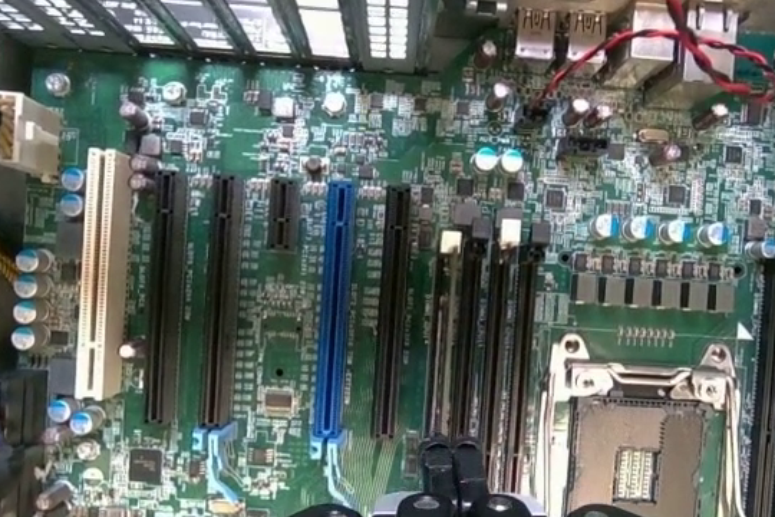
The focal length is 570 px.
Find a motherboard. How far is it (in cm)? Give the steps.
Position in the image: (309, 270)
Edge pixels: (16, 334), (761, 306)
Size in pixels = sqrt((761 - 16)^2 + (334 - 306)^2) = 746 px
Actual size: about 27.1 cm
Distance = focal length * actual size / size in pixels = 570 * 27.1 / 746 = 20.7 cm
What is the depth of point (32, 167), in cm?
18.8
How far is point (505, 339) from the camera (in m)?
0.21
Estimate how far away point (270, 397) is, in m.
0.21
